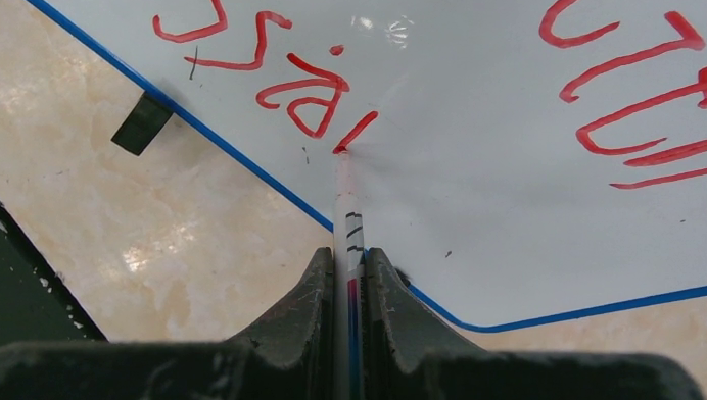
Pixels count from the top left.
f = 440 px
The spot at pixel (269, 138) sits 19.0 cm from the camera.
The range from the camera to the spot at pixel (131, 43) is 17.7 cm.
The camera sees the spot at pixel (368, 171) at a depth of 18.8 cm.
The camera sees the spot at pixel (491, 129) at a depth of 15.5 cm.
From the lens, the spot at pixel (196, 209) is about 24.3 cm away.
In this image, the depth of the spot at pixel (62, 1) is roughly 16.9 cm.
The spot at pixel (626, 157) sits 14.6 cm from the camera.
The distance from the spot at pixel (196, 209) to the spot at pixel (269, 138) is 7.9 cm.
